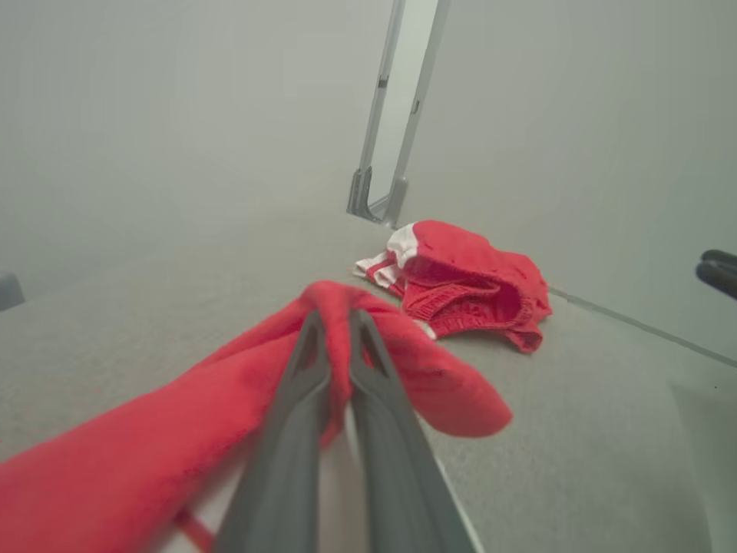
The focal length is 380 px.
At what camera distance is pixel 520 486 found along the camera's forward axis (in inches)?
8.87

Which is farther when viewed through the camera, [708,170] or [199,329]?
[708,170]

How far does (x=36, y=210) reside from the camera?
47.3 centimetres

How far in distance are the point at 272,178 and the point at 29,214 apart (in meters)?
0.490

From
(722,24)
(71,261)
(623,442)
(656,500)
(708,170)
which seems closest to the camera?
(656,500)

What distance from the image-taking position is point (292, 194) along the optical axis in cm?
96.7

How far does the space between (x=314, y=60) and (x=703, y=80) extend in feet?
2.701

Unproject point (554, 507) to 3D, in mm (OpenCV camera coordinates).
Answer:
(111, 137, 221)

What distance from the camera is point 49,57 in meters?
0.421

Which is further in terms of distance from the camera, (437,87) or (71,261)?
(437,87)

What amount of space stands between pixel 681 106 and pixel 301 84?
2.700 ft

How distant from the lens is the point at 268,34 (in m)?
0.699

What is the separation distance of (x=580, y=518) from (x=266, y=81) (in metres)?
0.806

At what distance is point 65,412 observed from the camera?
0.619 feet

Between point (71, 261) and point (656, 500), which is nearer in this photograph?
point (656, 500)

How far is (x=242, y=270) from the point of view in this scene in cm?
36.1

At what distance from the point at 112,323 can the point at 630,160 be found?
1070 millimetres

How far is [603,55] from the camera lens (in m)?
0.862

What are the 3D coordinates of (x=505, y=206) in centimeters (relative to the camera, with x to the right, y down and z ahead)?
(37.1, -19.0, 105.4)

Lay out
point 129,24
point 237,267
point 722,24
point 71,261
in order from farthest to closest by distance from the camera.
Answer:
point 722,24 > point 71,261 > point 129,24 > point 237,267

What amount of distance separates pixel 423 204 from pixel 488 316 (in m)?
0.863

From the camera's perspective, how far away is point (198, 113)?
0.634 metres

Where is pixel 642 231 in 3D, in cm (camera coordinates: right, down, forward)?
(67.0, -10.9, 95.2)
